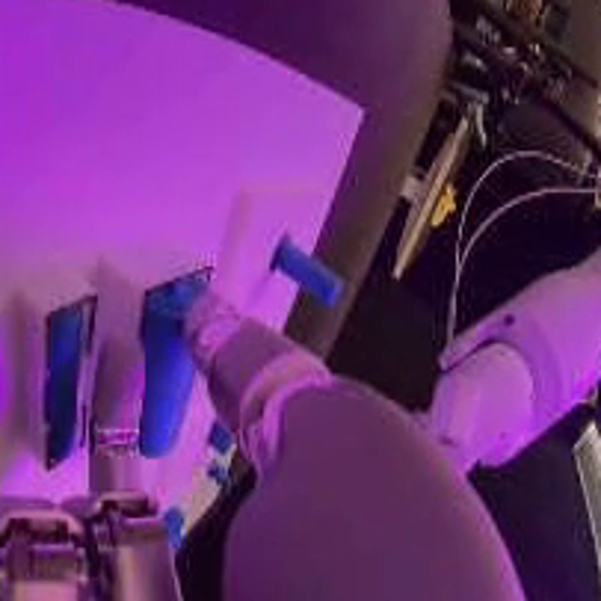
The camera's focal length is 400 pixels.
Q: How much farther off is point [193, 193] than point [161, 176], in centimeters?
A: about 2.3 centimetres
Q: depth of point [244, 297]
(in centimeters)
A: about 25.1 centimetres
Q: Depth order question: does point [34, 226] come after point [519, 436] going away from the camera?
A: nope
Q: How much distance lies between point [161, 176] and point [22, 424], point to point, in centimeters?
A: about 8.7 centimetres
